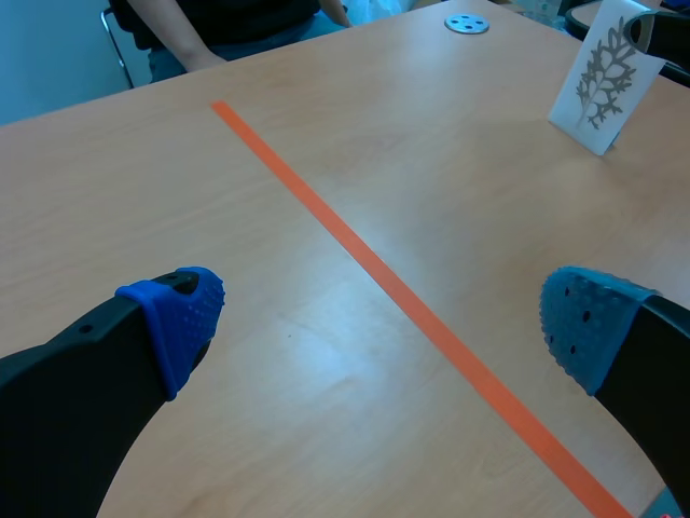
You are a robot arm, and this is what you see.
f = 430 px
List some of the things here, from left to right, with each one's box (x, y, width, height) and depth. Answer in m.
- orange tape strip: [211, 101, 421, 417]; 0.273 m
- round metal disc: [445, 13, 44, 22]; 0.739 m
- white folded card: [549, 0, 116, 155]; 0.466 m

